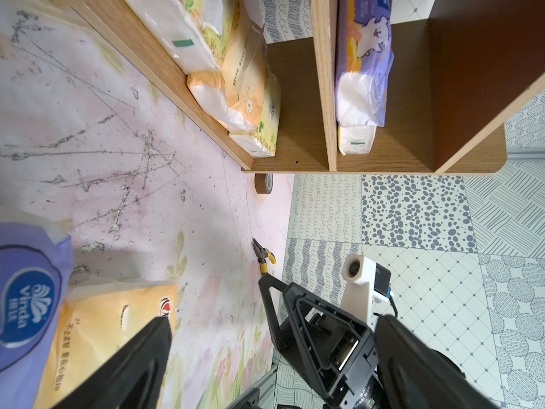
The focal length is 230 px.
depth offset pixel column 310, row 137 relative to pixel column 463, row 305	-28.0 cm
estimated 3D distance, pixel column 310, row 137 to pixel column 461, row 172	23.1 cm
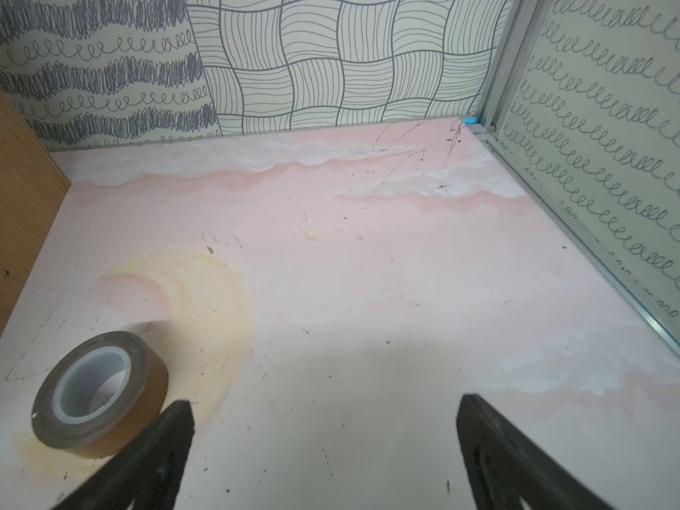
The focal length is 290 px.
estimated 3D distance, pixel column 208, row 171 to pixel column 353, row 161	16.7 cm
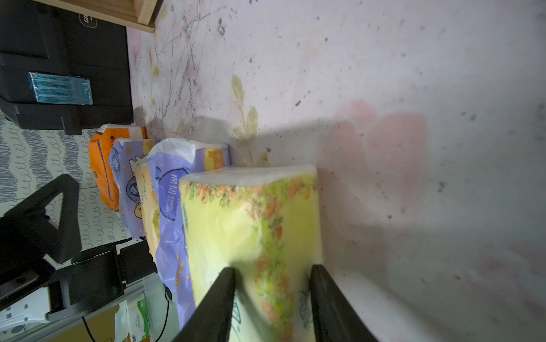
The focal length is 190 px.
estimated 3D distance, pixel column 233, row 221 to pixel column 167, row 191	11.6 cm
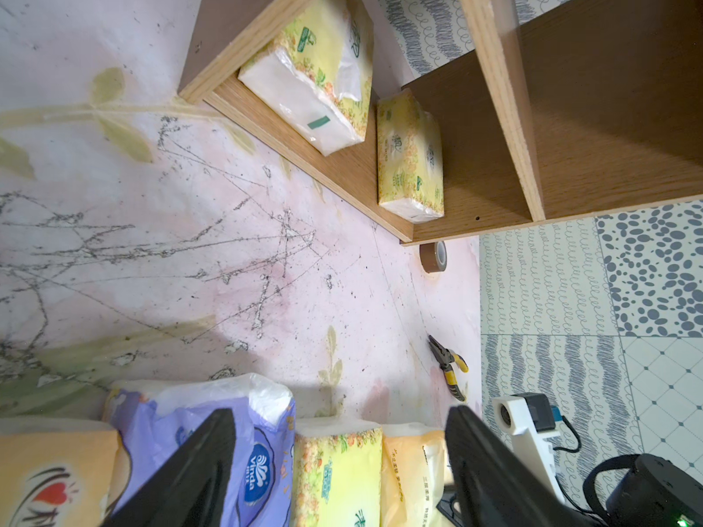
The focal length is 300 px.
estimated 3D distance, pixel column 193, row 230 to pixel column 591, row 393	80.7 cm
